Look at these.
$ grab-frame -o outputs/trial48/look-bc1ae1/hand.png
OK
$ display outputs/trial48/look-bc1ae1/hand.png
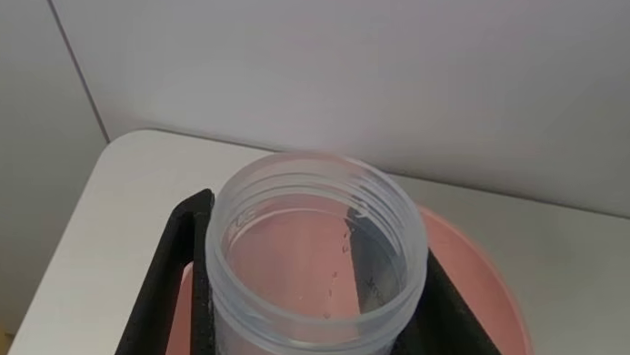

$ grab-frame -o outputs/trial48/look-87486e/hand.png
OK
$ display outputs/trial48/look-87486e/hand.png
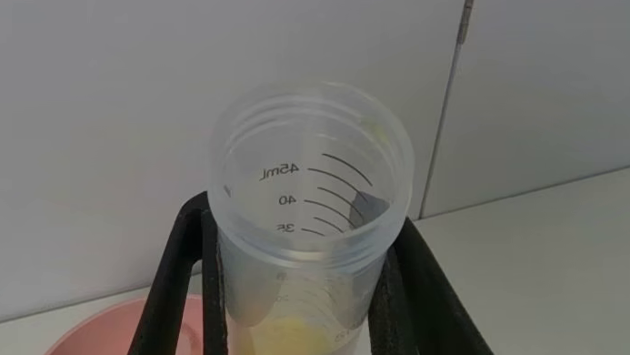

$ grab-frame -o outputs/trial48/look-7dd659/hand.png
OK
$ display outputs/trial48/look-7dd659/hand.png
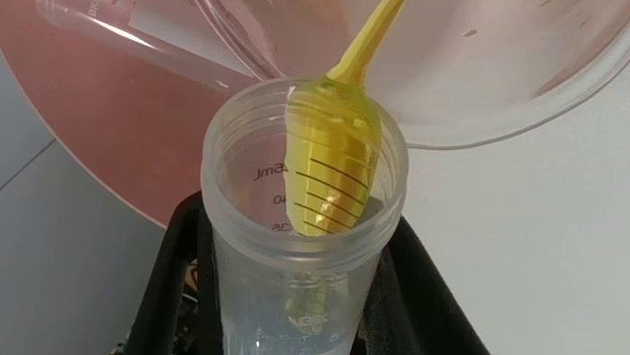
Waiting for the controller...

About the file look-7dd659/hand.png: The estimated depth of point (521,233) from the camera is 11 inches.
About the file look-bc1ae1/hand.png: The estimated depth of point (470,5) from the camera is 10 inches.
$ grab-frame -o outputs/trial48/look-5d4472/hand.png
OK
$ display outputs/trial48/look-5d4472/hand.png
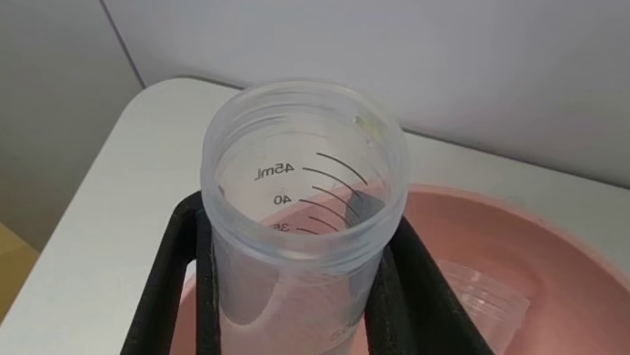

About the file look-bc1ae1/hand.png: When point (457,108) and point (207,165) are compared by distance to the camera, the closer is point (457,108).
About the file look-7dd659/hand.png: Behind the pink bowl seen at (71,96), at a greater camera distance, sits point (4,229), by 6 inches.
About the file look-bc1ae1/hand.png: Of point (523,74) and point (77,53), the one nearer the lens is point (523,74).
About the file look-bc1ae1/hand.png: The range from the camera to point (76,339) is 12 inches.
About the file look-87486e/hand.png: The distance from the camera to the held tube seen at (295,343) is 4 inches.
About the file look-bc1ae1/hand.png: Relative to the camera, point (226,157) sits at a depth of 15 inches.
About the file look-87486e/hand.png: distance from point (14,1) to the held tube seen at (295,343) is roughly 9 inches
